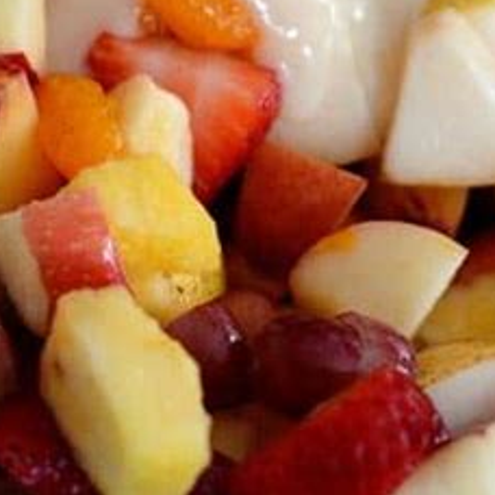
| max dimension of the purple grape @ (322, 357) (centimeters) | 2.1 |
| camera range to the pineapple chunk @ (127, 404) (centimeters) | 39.9 |
| depth of the purple grape @ (322, 357) (centimeters) | 41.7 |
